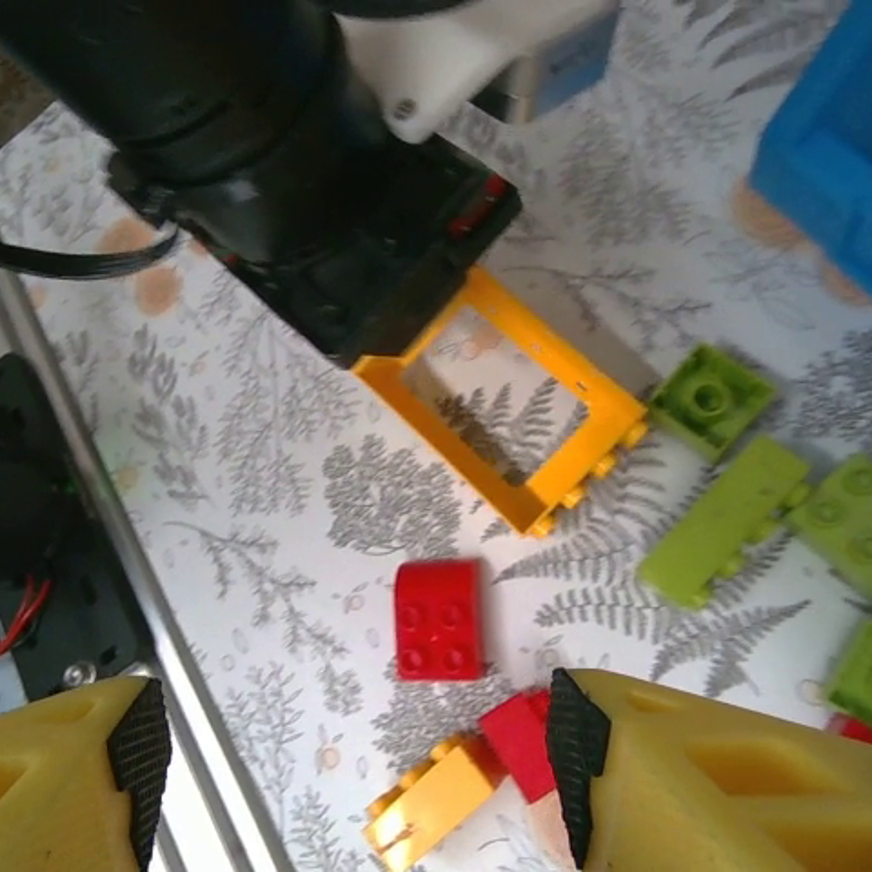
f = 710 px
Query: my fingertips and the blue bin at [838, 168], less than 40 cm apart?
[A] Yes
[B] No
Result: A
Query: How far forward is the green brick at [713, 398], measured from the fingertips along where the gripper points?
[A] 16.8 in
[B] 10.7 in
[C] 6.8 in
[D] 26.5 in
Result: C
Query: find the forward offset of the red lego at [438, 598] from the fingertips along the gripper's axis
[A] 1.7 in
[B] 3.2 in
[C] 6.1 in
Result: C
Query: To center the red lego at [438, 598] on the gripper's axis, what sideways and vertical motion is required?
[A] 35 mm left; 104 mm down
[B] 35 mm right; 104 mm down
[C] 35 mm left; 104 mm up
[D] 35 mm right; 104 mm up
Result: B
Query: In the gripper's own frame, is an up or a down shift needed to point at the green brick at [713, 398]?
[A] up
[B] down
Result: B
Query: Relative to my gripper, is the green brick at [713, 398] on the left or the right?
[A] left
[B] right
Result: B
